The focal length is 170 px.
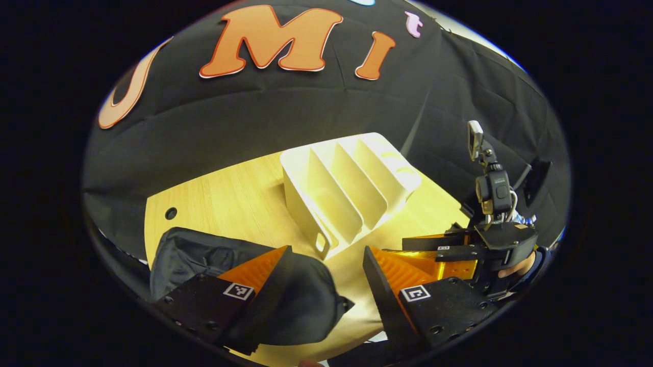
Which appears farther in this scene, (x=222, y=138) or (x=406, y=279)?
(x=222, y=138)

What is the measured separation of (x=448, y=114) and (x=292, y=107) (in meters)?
0.91

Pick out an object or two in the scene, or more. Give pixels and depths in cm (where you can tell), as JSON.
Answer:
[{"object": "black schoolbag", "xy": [204, 258], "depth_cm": 27.4}, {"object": "wooden table", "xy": [239, 198], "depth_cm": 45.7}, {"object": "white bookshelf", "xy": [347, 193]}]

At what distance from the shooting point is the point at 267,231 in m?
0.40

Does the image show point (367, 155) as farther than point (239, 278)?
Yes

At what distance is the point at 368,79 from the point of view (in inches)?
19.60

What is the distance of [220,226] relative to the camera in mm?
377

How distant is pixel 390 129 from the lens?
0.87 meters

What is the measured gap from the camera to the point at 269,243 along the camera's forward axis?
0.37m

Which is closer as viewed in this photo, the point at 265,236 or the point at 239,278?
the point at 239,278

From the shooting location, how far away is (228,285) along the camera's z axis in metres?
0.06

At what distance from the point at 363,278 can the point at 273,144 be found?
58.8cm

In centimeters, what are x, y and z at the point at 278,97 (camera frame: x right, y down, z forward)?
(-14.6, -31.8, 42.5)

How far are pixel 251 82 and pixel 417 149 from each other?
101.9cm

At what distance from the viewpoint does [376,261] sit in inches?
4.37

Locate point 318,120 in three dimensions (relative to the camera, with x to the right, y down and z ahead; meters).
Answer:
(-0.028, -0.298, 0.596)

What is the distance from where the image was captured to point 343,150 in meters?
0.41

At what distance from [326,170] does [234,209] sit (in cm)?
30.6
